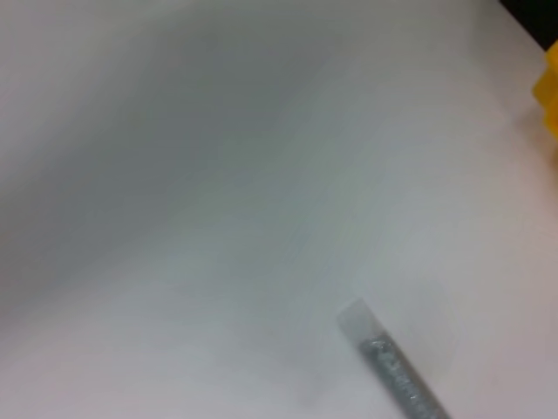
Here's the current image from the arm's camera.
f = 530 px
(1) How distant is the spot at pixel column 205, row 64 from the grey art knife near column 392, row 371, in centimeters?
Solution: 18.4 cm
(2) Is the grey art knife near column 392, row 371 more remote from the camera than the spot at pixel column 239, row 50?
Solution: No
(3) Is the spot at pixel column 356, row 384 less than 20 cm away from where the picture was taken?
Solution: No
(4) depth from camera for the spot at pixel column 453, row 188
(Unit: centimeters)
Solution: 26.0 cm
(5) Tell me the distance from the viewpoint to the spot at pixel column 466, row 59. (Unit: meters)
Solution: 0.281 m
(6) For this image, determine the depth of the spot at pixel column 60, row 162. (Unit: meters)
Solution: 0.276 m
